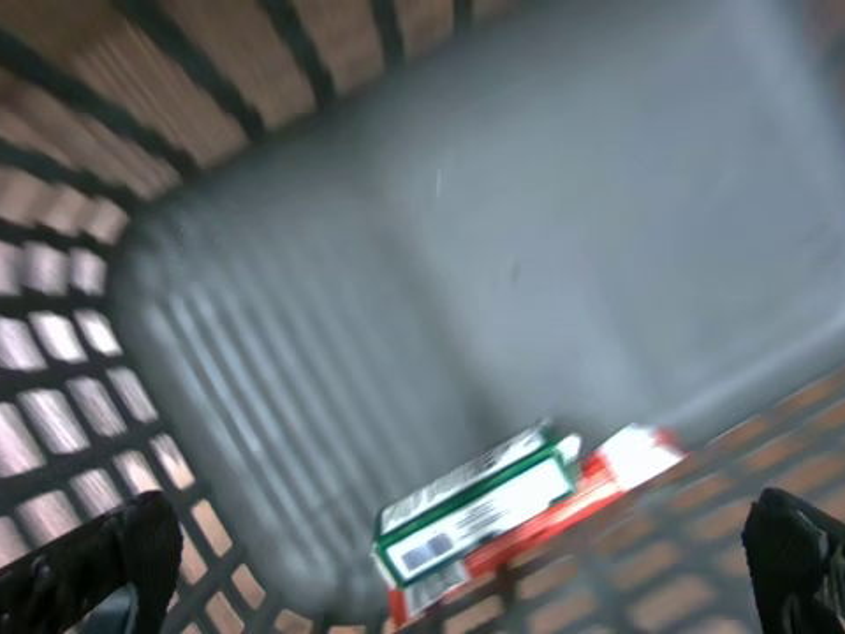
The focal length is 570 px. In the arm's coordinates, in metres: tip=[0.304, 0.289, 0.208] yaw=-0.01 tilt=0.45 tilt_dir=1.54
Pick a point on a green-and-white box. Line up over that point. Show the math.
Green-and-white box: at (509, 483)
Spot straight below the gripper: (460, 385)
Offset right in the picture ≈ 0.023 m
Offset up in the picture ≈ -0.041 m
Picture right, in the arm's axes = (cos(yaw), sin(yaw)) = (cos(-0.01), sin(-0.01)) = (1.000, -0.010)
Picture up, in the arm's axes = (-sin(yaw), cos(yaw)) = (0.010, 1.000)
Move = offset right * picture right + offset up * picture up = 0.023 * (1.000, -0.010) + (-0.041) * (0.010, 1.000) = (0.023, -0.041) m
Target = tip + move = (0.304, 0.289) + (0.023, -0.041) = (0.327, 0.248) m
Length of the move = sqrt(0.023^2 + (-0.041)^2) = 0.047 m
Lined up before moving (within 0.02 m)? 0.047 >= 0.02, so no
